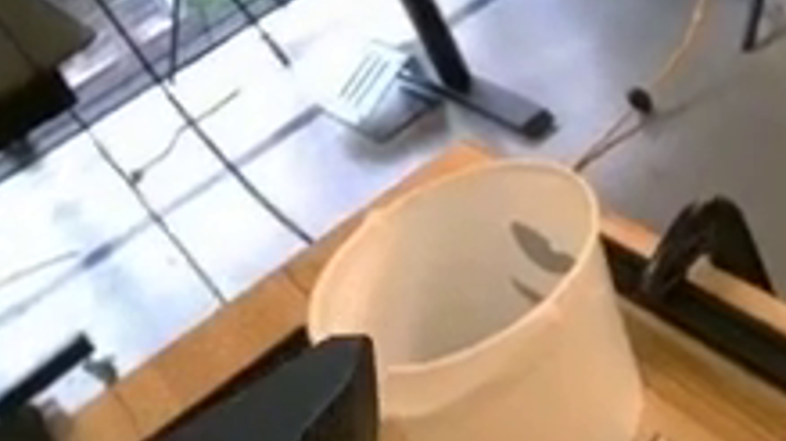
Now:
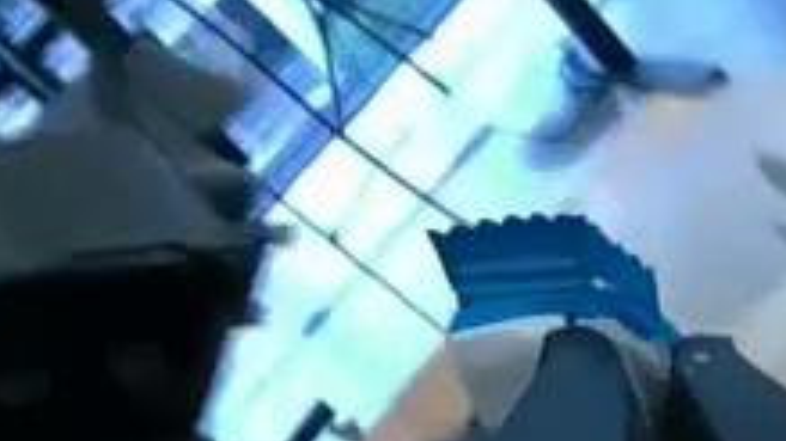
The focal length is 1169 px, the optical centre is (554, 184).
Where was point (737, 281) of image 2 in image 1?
[474, 316]
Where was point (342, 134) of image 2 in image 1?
[169, 79]
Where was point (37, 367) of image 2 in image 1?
moved
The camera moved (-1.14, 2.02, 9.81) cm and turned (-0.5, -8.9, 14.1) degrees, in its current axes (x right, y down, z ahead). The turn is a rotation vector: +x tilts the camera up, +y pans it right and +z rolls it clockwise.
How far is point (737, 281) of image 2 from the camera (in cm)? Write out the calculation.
Match in image 1: (474, 316)
Lens distortion: small
With the camera's turn undone = (474, 316) rotated by (0.5, 8.9, -14.1) degrees = (688, 299)
Shift in x = 688 - 737 = -49 px
Pixels from centre = 688 - 554 = 134 px
Depth = (focal length · move right - pixels from centre · move ahead) / shift = (1169 · (-1.14) - 134 · 9.81) / (-49) = (-1332.66 - 1314.54) / (-49) = -2647.2 / (-49) = 54.0 cm
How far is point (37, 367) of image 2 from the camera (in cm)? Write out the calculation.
Match in image 1: it moved, so can't triangulate
Depth ≈ 16.7 cm
